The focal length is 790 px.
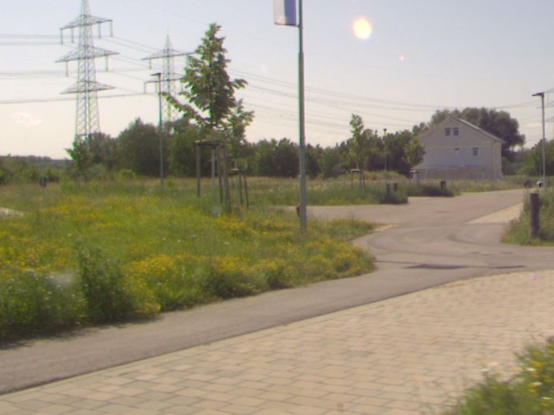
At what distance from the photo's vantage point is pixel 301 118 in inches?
660

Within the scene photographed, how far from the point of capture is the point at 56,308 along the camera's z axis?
8.23m

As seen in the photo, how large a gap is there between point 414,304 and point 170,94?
478 inches

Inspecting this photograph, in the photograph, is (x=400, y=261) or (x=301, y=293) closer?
(x=301, y=293)

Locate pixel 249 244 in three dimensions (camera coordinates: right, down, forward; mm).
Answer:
(-446, 632, 14836)

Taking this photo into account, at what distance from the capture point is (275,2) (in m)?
16.5

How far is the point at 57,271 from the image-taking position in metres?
9.28

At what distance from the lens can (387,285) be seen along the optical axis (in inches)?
424

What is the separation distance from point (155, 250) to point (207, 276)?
2.38 m

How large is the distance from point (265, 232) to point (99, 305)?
8.40 m

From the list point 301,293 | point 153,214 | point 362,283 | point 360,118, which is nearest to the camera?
point 301,293

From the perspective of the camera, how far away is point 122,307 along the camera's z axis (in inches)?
352

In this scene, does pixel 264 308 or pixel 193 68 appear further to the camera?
pixel 193 68

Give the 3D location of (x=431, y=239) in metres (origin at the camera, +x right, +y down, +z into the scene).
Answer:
(3.84, 0.80, 19.65)

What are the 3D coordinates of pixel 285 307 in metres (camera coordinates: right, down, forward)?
(0.12, 1.07, 9.15)

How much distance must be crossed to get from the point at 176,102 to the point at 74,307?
39.2ft

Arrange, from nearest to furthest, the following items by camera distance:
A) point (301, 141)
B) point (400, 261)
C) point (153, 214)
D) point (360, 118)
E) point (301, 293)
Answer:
point (301, 293) → point (400, 261) → point (301, 141) → point (153, 214) → point (360, 118)

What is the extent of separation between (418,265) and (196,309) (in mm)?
5418

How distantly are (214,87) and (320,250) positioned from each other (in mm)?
7113

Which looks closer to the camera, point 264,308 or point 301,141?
point 264,308

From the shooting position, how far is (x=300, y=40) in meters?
16.7

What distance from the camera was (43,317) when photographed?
26.9ft

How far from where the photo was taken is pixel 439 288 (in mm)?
10119
